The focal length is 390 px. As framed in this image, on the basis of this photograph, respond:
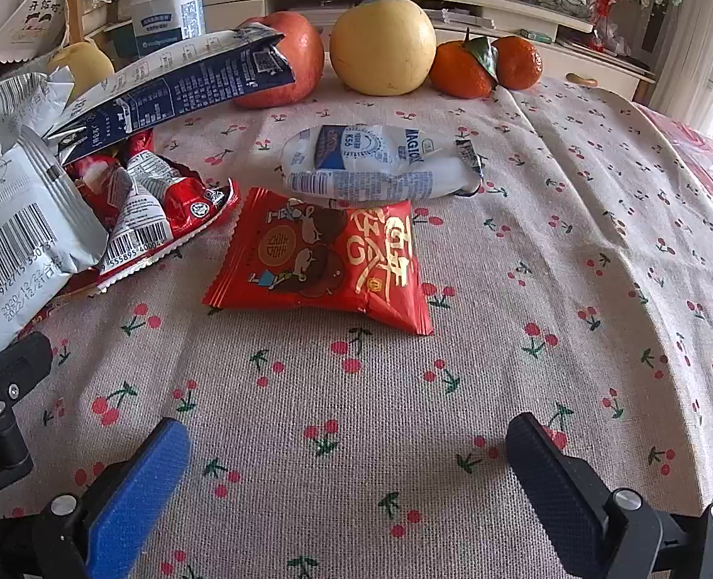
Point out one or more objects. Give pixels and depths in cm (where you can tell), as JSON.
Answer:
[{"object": "cherry-print tablecloth", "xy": [599, 273], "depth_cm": 15.5}, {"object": "white bottle", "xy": [165, 2]}, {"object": "red snack packet", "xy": [329, 268], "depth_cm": 12.8}, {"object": "yellow pear", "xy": [383, 46], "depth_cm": 22.9}, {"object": "crumpled red wrapper", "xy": [158, 198], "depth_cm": 14.8}, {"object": "apple", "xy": [298, 60]}]

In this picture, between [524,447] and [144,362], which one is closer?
[524,447]

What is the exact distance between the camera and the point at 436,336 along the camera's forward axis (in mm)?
135

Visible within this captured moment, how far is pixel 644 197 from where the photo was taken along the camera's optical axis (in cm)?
20.2

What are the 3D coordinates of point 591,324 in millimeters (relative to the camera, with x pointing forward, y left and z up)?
(138, -97, -13)

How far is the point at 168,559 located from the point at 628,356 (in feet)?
0.58

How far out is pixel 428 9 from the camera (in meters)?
1.04

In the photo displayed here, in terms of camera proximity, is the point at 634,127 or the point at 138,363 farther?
the point at 634,127

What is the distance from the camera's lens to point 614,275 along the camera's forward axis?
0.15m

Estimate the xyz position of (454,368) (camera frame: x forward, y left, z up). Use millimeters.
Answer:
(126, -33, -27)

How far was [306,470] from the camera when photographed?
10.4 centimetres

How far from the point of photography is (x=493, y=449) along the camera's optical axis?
0.11 metres

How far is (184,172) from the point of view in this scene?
0.535 feet

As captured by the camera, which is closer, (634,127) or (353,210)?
(353,210)

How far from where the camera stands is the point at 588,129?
262 mm

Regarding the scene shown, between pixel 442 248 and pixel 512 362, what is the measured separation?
0.06m

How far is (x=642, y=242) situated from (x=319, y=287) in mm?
178

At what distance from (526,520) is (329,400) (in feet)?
0.24
